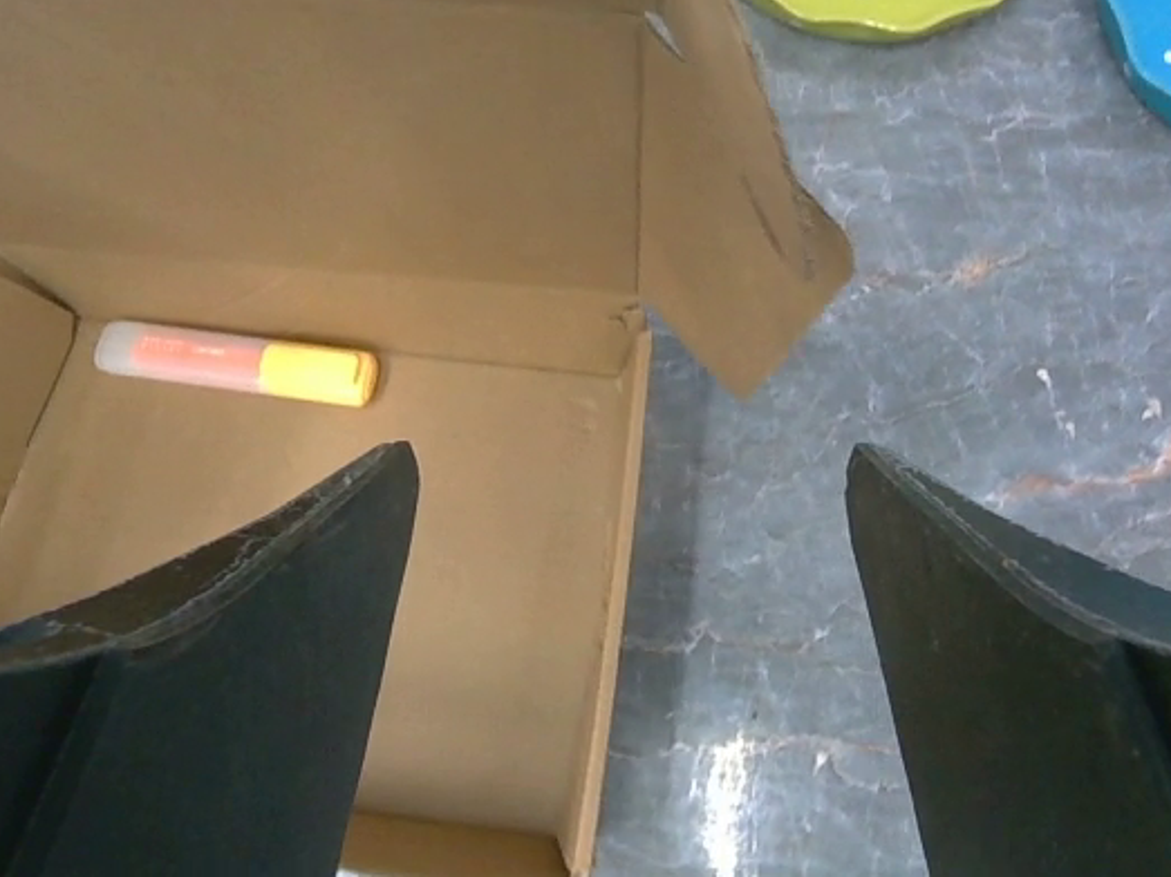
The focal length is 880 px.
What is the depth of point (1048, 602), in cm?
8.0
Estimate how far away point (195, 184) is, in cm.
26.8
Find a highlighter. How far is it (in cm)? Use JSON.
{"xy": [135, 350], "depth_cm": 36.5}
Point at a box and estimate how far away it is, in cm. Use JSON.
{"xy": [437, 126], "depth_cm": 22.8}
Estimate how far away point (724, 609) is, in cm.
34.5
